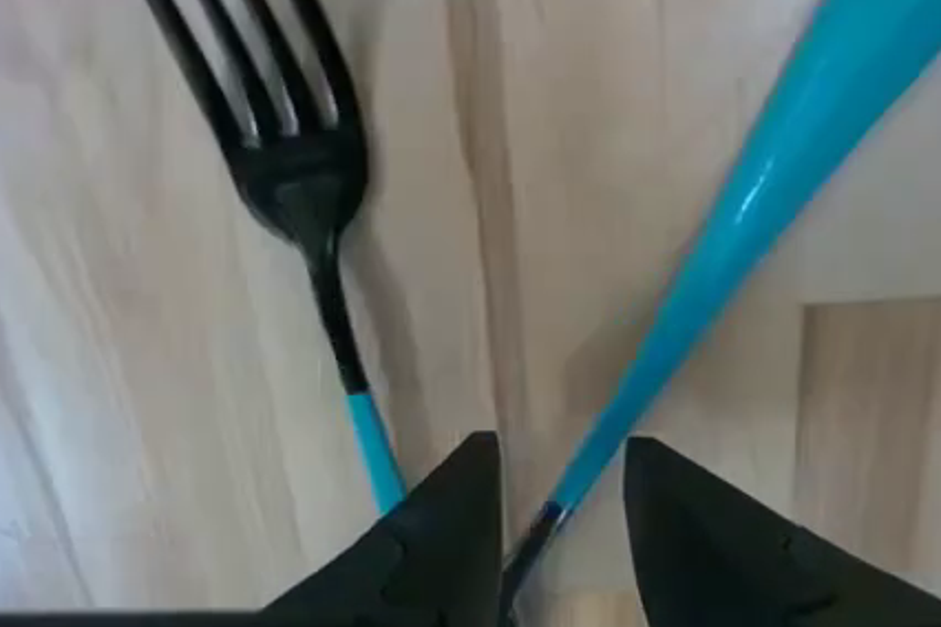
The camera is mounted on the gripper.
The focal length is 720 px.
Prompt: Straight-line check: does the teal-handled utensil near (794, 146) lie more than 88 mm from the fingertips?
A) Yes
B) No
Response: B

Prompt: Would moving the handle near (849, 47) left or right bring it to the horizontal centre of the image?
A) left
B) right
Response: A

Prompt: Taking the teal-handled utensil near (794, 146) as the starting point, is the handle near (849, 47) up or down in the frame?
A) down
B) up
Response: B

